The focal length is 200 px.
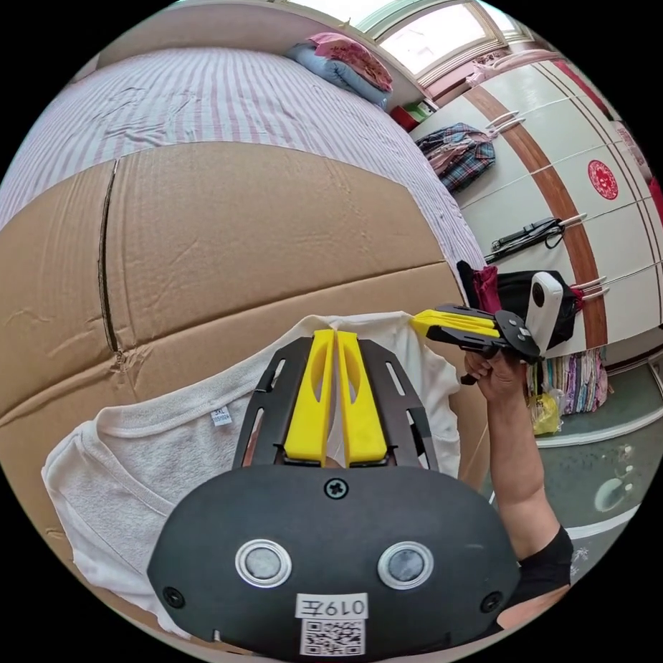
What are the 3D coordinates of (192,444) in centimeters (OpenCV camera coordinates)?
(-11.7, 9.5, 12.9)

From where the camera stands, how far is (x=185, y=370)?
14.3 centimetres

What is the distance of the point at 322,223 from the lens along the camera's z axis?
0.265m

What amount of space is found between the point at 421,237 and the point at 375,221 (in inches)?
7.10

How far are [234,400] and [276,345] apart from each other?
6.5 cm

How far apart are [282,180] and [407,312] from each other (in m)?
0.290

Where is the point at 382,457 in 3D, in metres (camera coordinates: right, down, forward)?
(0.018, 0.044, 0.061)

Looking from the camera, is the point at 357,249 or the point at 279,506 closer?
the point at 279,506

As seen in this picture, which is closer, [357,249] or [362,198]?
[357,249]

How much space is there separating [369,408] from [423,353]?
0.921 ft

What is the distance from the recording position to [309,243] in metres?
0.244

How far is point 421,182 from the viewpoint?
0.680 m

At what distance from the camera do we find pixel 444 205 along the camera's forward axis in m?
0.768

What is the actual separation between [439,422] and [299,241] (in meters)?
0.365

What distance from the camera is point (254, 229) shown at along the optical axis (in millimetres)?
204

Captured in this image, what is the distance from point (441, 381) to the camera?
0.337 m

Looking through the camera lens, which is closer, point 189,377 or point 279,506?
point 279,506

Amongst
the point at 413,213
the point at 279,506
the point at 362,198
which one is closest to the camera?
the point at 279,506

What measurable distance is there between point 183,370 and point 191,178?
22.2 centimetres

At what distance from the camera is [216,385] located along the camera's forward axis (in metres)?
0.152

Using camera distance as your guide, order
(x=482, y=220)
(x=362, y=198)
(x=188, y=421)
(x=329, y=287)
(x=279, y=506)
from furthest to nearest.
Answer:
(x=482, y=220)
(x=362, y=198)
(x=329, y=287)
(x=188, y=421)
(x=279, y=506)

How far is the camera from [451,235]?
68.0 centimetres

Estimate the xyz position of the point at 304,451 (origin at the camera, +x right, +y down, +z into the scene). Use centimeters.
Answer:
(-0.9, 4.1, 6.2)
